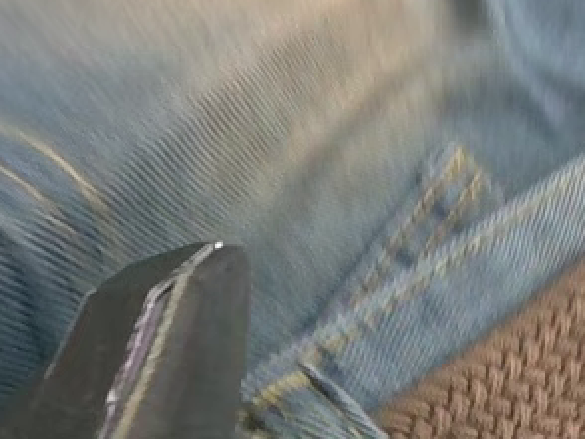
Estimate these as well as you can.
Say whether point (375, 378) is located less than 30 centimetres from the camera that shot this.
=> yes
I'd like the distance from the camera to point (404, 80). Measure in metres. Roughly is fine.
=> 0.19 metres
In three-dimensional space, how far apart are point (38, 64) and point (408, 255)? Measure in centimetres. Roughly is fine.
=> 8 centimetres
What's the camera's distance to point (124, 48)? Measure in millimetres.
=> 165 millimetres
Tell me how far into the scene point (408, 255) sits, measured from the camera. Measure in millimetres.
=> 154 millimetres
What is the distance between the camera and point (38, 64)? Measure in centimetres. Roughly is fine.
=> 16 centimetres
